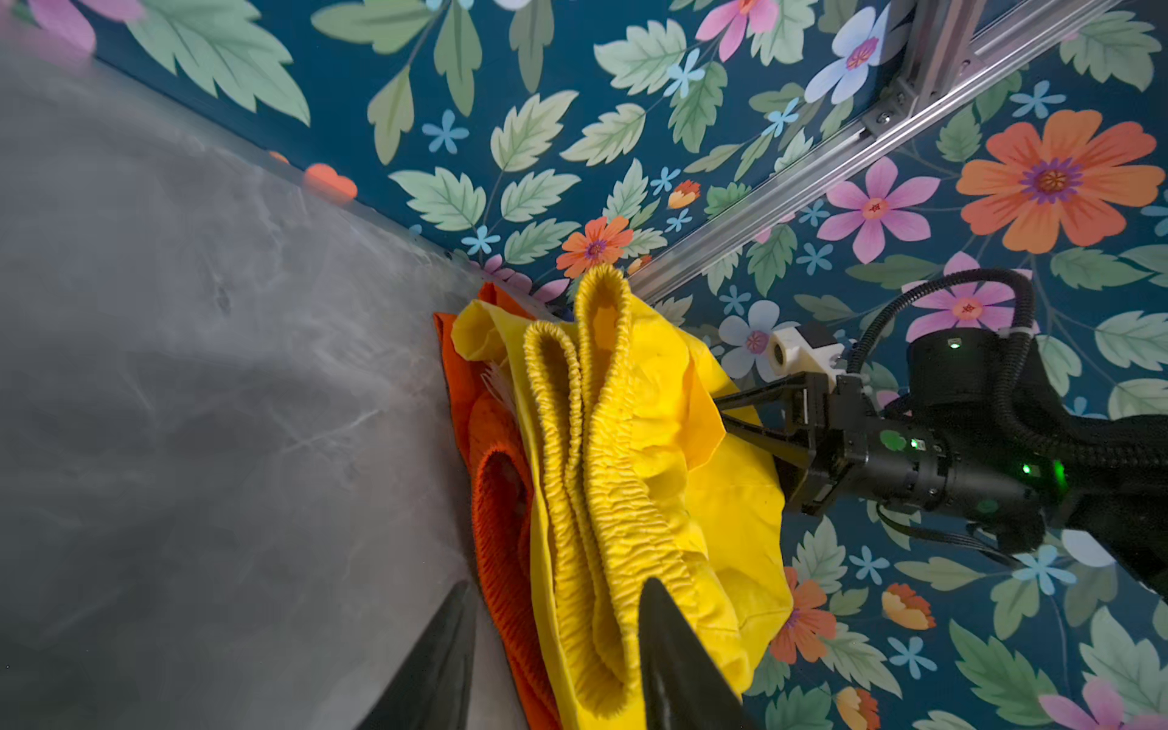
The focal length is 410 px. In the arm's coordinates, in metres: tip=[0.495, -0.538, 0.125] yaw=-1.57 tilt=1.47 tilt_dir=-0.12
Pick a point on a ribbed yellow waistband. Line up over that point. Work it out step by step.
Ribbed yellow waistband: at (607, 480)
Spot straight below the gripper: (318, 707)
Error right in the image ≈ 0.047 m
Error up in the image ≈ 0.071 m
Image right, in the arm's axes = (cos(yaw), sin(yaw)) = (cos(-1.57), sin(-1.57)) = (0.001, -1.000)
Image up, in the arm's axes = (-sin(yaw), cos(yaw)) = (1.000, 0.001)
Move = error right * image right + error up * image up = 0.047 * (0.001, -1.000) + 0.071 * (1.000, 0.001) = (0.071, -0.047) m
Goal = tip + move = (0.495, -0.538) + (0.071, -0.047) = (0.566, -0.585) m
Length of the move = sqrt(0.071^2 + (-0.047)^2) = 0.085 m
Already lined up (within 0.02 m)? 0.085 >= 0.02, so no
